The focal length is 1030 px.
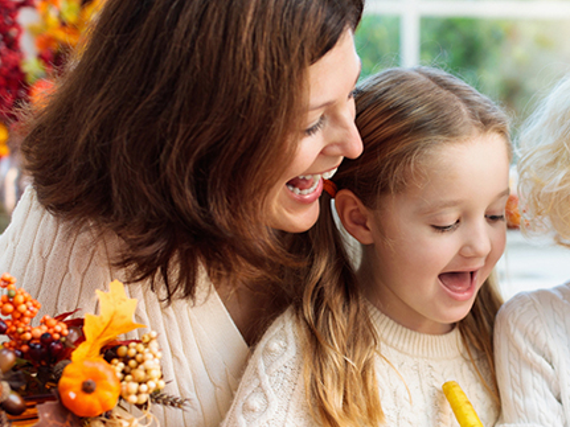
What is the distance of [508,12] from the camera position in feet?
8.89

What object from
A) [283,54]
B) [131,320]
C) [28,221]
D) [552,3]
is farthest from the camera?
[552,3]

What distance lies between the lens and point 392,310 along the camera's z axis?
1.30 meters

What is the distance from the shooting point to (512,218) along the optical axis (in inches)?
85.8

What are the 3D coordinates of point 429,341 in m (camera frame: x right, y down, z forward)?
(0.18, 0.16, 1.29)

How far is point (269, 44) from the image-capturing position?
1.08m

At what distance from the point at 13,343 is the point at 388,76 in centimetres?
64

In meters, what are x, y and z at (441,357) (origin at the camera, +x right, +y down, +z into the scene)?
(0.20, 0.18, 1.28)

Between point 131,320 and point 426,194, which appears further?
point 426,194

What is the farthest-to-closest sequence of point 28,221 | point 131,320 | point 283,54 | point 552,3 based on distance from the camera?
1. point 552,3
2. point 28,221
3. point 283,54
4. point 131,320

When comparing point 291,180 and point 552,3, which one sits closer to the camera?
point 291,180

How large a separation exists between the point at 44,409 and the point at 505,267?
4.57 ft

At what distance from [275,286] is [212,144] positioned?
0.86 ft

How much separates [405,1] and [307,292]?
1626mm

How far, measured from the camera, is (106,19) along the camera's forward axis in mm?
1169

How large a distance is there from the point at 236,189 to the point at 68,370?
0.35 meters

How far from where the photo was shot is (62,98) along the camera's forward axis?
4.03ft

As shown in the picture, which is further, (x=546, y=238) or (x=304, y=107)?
(x=546, y=238)

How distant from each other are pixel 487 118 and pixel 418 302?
241 millimetres

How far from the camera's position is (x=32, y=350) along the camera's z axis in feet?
2.88

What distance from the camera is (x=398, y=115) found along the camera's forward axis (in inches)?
48.8

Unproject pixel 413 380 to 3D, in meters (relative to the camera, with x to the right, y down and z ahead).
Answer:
(0.16, 0.20, 1.25)

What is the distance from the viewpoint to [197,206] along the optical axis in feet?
3.74
